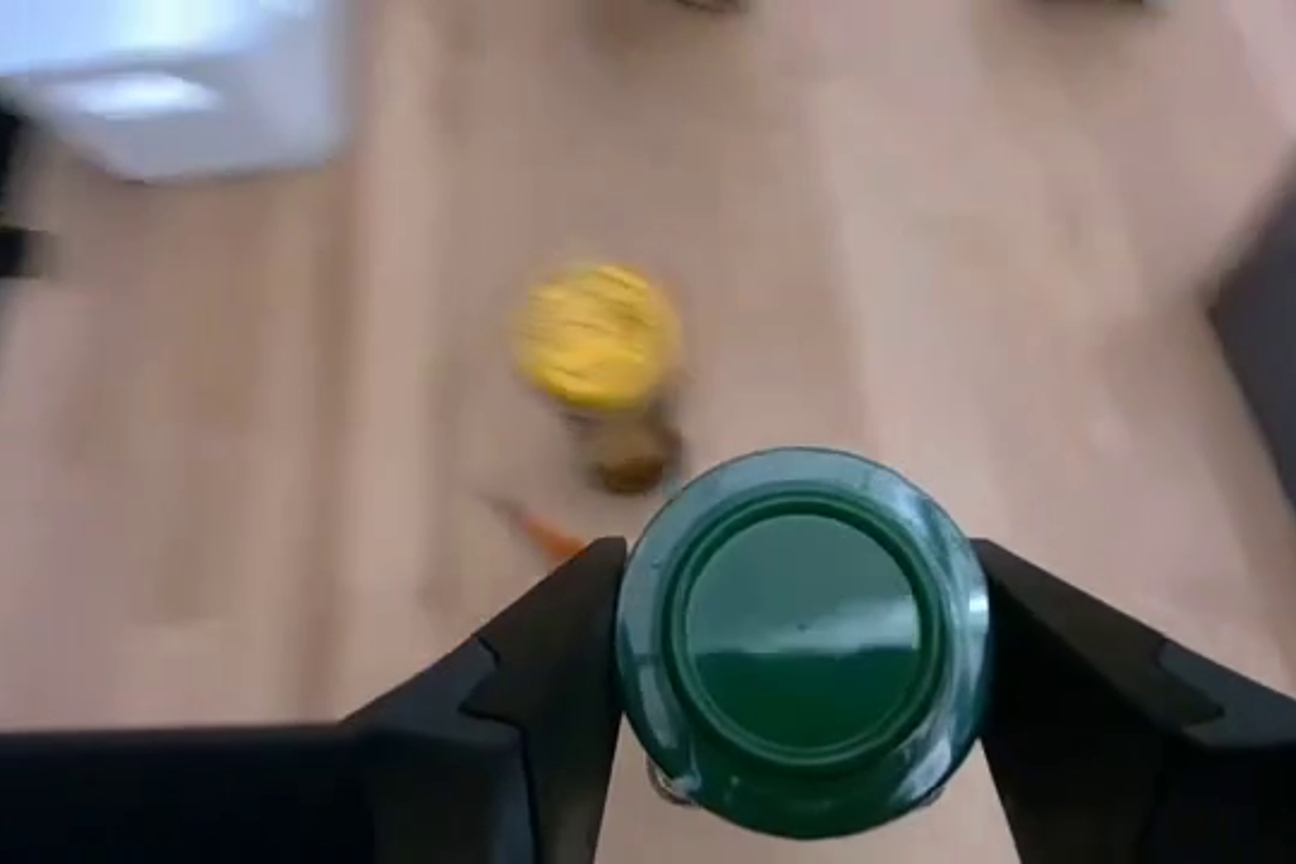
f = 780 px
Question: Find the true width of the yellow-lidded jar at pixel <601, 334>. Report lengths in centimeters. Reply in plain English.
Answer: The real width of the yellow-lidded jar at pixel <601, 334> is roughly 4.4 centimeters.

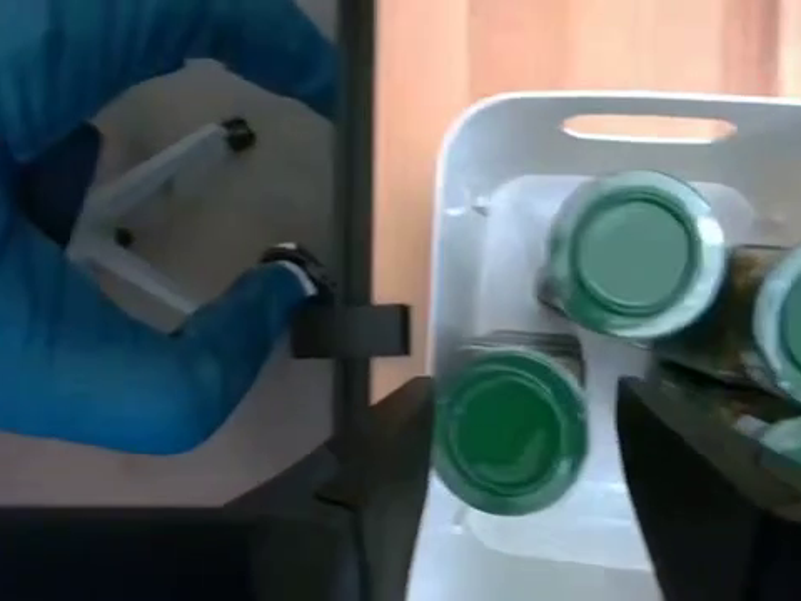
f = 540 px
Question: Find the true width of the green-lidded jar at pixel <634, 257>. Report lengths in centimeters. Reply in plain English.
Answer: The real width of the green-lidded jar at pixel <634, 257> is roughly 4.5 centimeters.

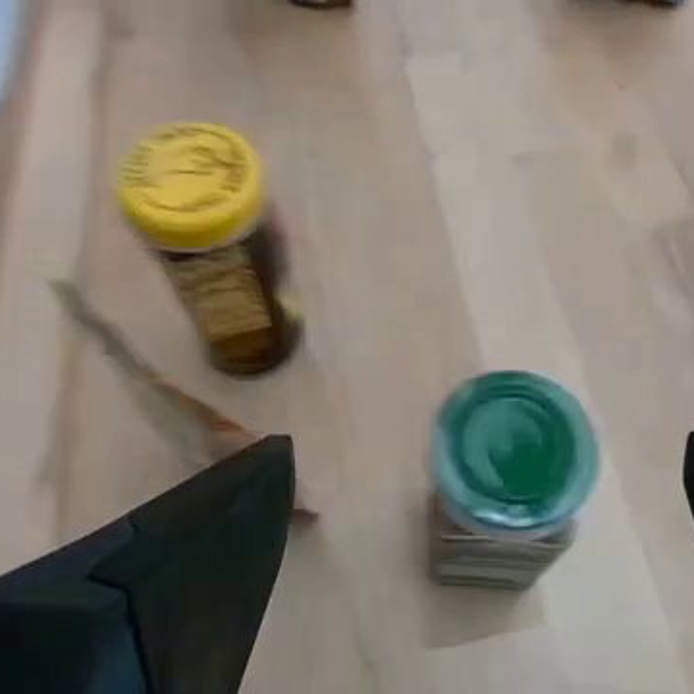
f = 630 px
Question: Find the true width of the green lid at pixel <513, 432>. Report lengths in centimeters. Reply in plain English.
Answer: The real width of the green lid at pixel <513, 432> is roughly 4.2 centimeters.

